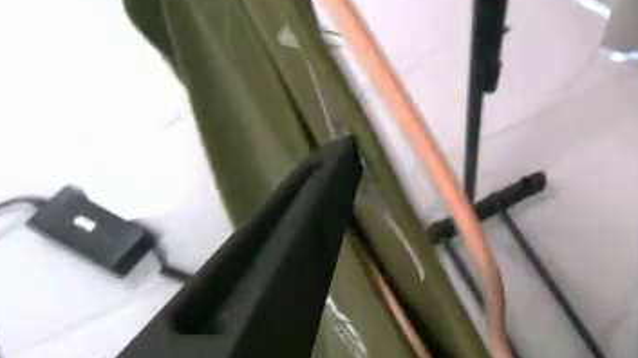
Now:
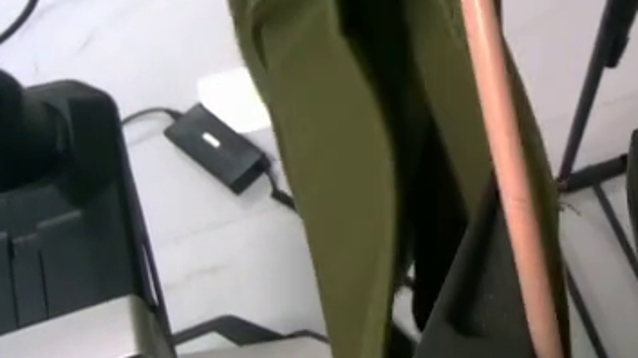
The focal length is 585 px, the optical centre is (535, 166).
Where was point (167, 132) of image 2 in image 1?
[30, 223]
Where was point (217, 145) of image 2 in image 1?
[92, 228]
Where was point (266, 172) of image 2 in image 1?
[153, 249]
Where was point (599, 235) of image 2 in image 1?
[511, 260]
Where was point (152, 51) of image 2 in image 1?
[7, 137]
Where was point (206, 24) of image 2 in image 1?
[69, 102]
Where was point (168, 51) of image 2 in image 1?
[27, 135]
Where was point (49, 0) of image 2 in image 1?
out of view
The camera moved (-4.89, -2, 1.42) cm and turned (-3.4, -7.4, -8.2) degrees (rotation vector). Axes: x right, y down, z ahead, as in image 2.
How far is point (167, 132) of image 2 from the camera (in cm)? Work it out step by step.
In image 1: (30, 223)
Lens distortion: too large to triangulate
Depth ≈ 121.1 cm
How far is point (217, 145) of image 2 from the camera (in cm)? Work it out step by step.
In image 1: (92, 228)
Lens distortion: too large to triangulate
Depth ≈ 120.4 cm
